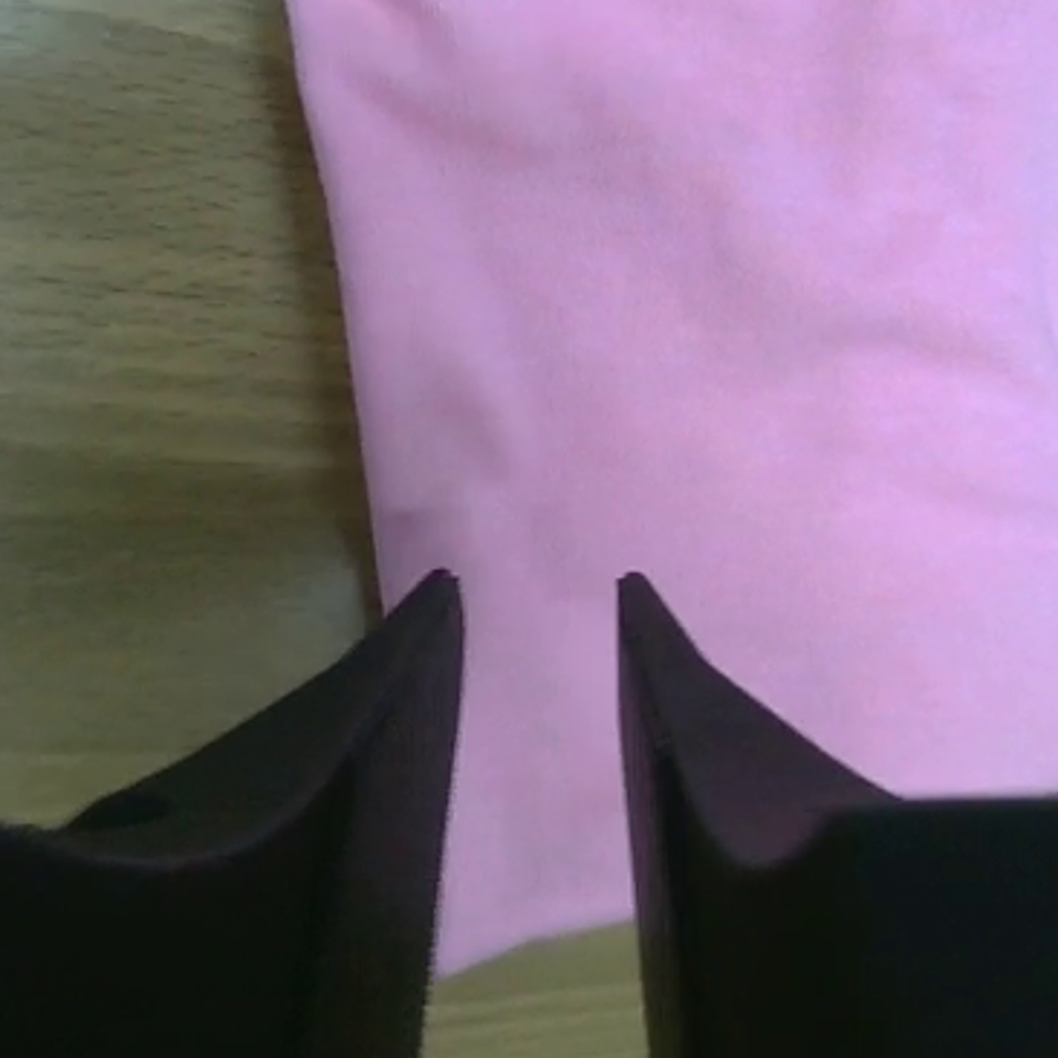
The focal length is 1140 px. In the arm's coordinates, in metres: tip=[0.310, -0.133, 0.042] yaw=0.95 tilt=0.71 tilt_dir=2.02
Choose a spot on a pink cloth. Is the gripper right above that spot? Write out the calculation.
Pink cloth: pixel (851, 145)
Where the gripper would land: (467, 511)
Gap right in the picture ≈ 0.067 m
Gap up in the picture ≈ 0.054 m
Picture right, in the arm's axes = (cos(yaw), sin(yaw)) = (cos(0.95), sin(0.95)) = (0.582, 0.813)
Picture up, in the arm's axes = (-sin(yaw), cos(yaw)) = (-0.813, 0.582)
Move = gap right × picture right + gap up × picture up = 0.067 × (0.582, 0.813) + 0.054 × (-0.813, 0.582) = (-0.005, 0.086) m
Goal = tip + move = (0.310, -0.133) + (-0.005, 0.086) = (0.305, -0.047) m
Distance to move = √((-0.005)² + 0.086²) = 0.086 m
Lined up (within 0.02 m)? 0.086 ≥ 0.02, so no
